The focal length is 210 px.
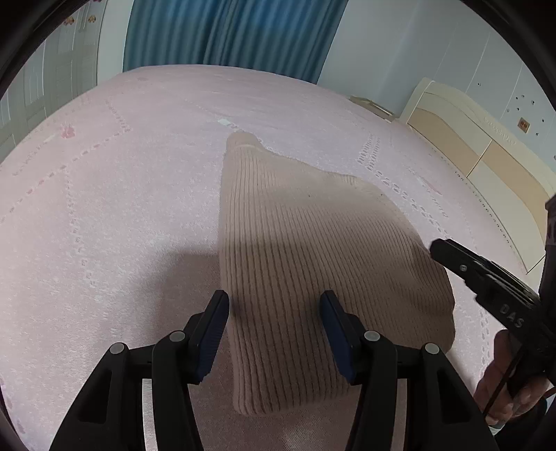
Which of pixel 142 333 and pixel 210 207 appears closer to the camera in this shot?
pixel 142 333

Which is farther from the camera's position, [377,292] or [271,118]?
[271,118]

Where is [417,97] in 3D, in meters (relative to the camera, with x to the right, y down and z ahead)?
(1.207, -1.228, 1.216)

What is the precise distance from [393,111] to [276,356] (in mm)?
2282

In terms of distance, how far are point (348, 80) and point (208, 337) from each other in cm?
236.9

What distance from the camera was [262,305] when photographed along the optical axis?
0.13 m

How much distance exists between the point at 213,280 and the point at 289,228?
3.08 inches

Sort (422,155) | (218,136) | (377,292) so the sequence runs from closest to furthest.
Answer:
(377,292)
(218,136)
(422,155)

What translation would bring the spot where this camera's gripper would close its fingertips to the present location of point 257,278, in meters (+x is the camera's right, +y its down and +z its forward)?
(-0.011, -0.010, 0.014)

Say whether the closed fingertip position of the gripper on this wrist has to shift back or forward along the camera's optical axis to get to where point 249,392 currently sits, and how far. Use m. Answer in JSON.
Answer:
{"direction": "back", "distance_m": 0.028}

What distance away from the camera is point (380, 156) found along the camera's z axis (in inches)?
20.44

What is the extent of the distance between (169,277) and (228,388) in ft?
0.33

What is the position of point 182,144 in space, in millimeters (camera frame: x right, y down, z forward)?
(-146, -156, 297)

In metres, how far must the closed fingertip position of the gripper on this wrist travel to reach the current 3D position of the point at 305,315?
0.02

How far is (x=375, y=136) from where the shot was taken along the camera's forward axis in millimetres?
670

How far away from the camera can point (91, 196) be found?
7.44 inches

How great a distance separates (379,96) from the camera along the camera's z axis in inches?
67.84

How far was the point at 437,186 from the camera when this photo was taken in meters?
0.58

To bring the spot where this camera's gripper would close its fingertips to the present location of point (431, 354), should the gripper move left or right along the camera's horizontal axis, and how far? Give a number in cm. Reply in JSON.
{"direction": "right", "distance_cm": 6.2}

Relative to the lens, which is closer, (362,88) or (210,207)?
(210,207)

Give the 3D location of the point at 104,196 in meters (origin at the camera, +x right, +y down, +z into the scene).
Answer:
(-0.203, -0.055, 0.195)

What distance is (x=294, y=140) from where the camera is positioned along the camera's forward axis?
0.40 metres

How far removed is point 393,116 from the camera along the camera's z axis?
1336mm

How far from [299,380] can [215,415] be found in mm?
66

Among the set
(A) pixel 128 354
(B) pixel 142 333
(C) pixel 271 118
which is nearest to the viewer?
(A) pixel 128 354

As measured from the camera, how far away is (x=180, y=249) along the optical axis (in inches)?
7.24

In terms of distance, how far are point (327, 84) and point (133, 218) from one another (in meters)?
2.20
